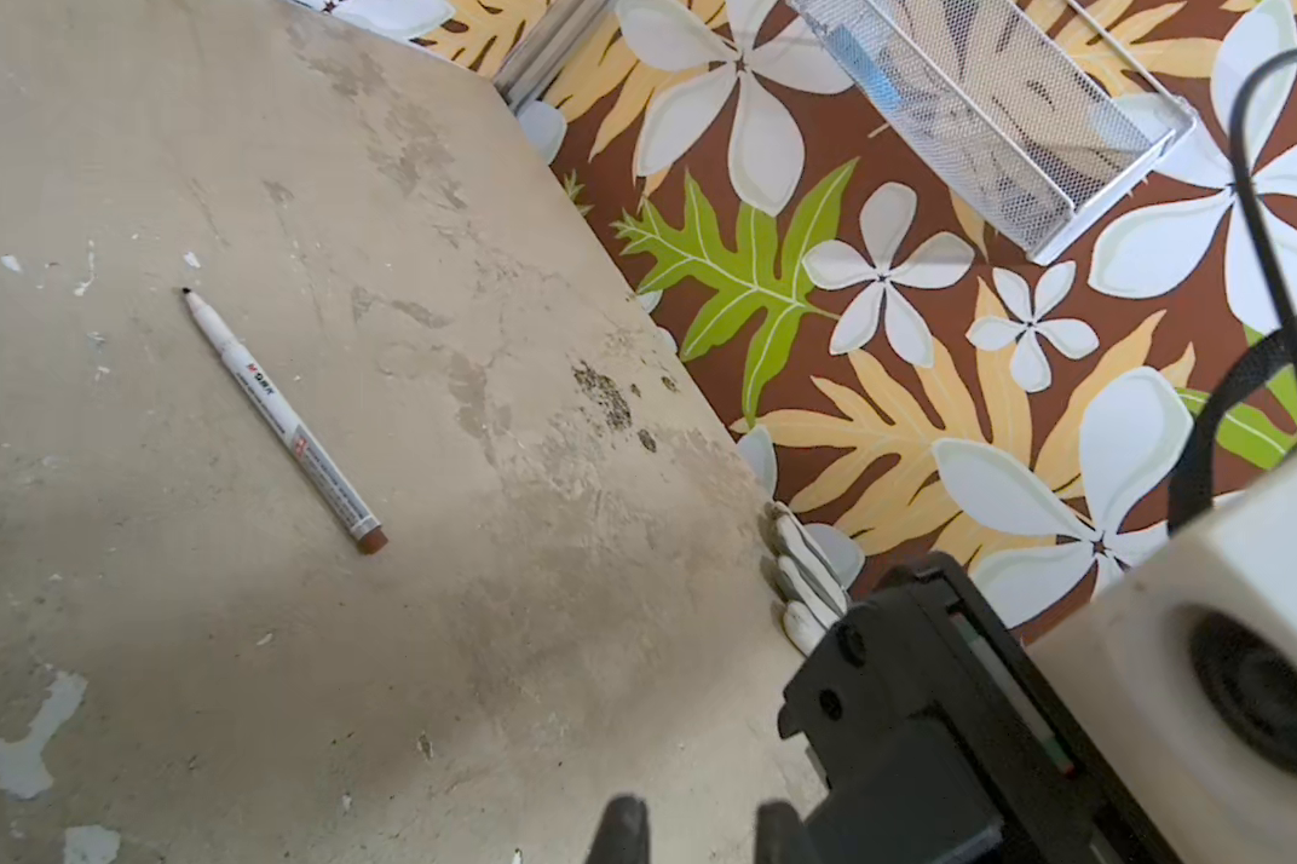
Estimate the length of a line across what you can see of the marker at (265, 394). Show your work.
Real span ≈ 13.1 cm
Edges: (187, 288), (379, 549)
Apparent span = sqrt((379 - 187)^2 + (549 - 288)^2) = 324 px
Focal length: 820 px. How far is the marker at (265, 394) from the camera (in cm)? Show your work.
Distance = focal length * real span / apparent span = 820 * 13.1 / 324 = 33.2 cm
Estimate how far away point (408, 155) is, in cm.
56.7
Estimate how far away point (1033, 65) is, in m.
0.651
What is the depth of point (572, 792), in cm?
35.1
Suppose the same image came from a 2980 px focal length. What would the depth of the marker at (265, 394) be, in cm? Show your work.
Distance = focal length * real span / apparent span = 2980 * 13.1 / 324 = 120.5 cm
